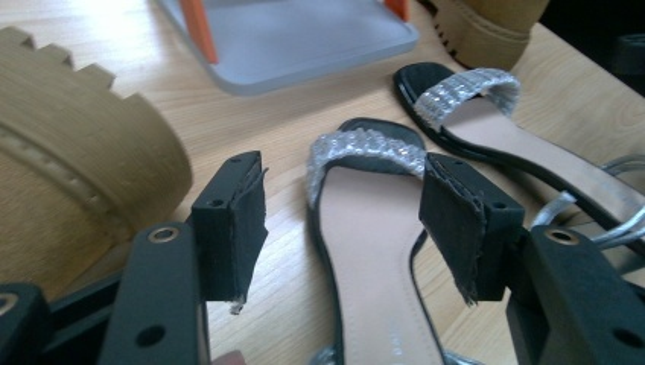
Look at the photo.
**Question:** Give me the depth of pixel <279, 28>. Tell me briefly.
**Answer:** 315 mm or so.

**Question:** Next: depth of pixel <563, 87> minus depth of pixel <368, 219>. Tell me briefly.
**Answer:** Around 206 mm, I think.

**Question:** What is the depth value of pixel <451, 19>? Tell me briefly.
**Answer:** 379 mm or so.

